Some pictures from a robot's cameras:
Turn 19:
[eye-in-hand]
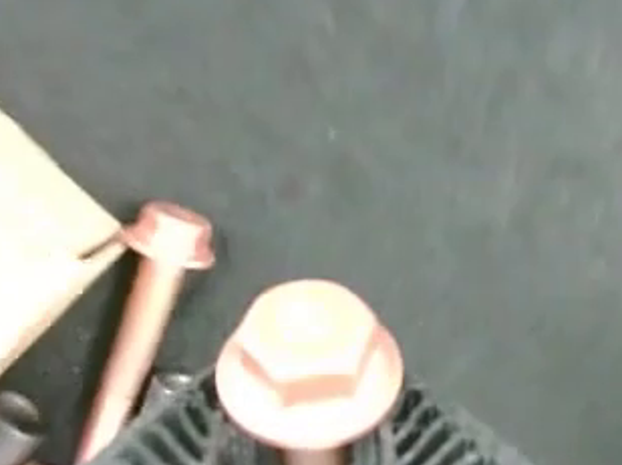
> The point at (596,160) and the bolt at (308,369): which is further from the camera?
point at (596,160)
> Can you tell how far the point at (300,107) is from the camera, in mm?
219
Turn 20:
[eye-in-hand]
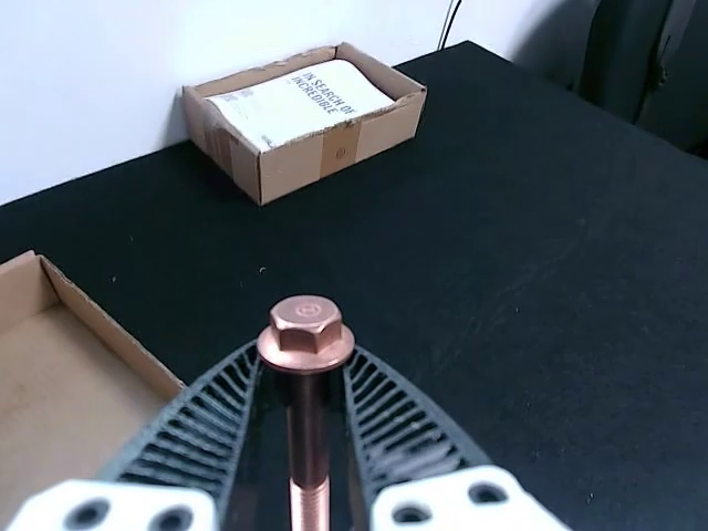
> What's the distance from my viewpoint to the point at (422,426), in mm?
89
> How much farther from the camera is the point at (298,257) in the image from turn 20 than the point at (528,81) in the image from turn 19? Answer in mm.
152
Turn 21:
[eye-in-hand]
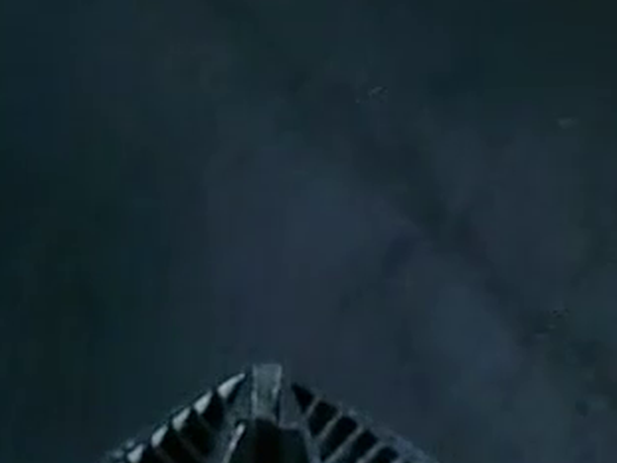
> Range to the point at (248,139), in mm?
222
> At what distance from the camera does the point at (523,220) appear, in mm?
237
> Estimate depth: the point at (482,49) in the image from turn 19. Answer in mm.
214
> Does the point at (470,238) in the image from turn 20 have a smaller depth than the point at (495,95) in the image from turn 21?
No.
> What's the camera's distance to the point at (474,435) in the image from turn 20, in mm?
294
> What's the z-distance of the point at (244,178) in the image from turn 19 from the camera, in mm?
222
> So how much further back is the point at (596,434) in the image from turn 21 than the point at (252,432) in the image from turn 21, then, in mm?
95
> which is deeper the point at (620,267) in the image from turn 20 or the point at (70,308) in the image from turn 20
point at (620,267) in the image from turn 20
